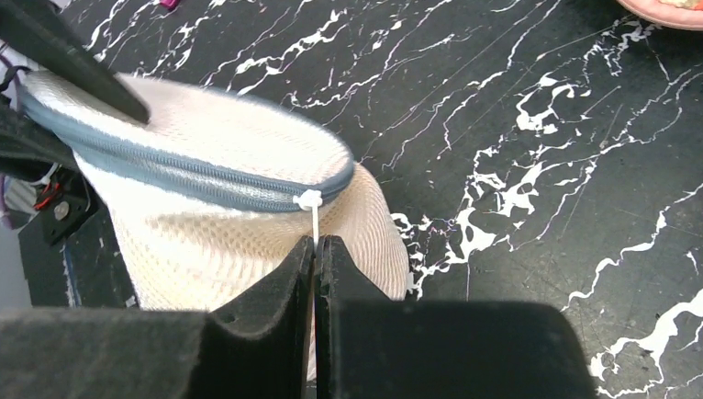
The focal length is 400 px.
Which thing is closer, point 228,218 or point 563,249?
point 228,218

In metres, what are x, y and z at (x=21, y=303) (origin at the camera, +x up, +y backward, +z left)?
(-0.107, -0.393, 0.338)

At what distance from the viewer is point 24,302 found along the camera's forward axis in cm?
39.2

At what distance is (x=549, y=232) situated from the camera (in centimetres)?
23.2

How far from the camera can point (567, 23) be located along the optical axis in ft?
0.869

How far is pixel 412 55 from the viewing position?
0.995 ft

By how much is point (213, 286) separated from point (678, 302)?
0.222 meters

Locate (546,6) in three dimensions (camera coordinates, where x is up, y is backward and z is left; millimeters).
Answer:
(132, -274, -134)

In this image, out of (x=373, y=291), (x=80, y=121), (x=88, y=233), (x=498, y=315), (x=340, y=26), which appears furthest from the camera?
(x=88, y=233)

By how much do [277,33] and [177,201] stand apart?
277 mm

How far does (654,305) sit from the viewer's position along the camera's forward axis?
20.4 cm

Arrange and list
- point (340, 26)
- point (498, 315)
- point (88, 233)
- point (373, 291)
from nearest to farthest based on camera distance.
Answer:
point (498, 315)
point (373, 291)
point (340, 26)
point (88, 233)

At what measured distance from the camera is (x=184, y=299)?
156 millimetres

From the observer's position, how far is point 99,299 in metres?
0.356

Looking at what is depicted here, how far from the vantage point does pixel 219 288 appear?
152 millimetres

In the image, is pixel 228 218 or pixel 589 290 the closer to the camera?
pixel 228 218

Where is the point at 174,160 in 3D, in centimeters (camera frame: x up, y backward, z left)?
(1.3, -13.0, 5.9)

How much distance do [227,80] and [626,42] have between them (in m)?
0.315

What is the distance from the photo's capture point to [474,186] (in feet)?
0.841

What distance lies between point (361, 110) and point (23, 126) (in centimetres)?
21.2

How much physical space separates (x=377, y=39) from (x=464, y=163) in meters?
0.131

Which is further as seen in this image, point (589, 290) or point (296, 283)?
point (589, 290)

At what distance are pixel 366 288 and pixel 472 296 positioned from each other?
16.4 cm
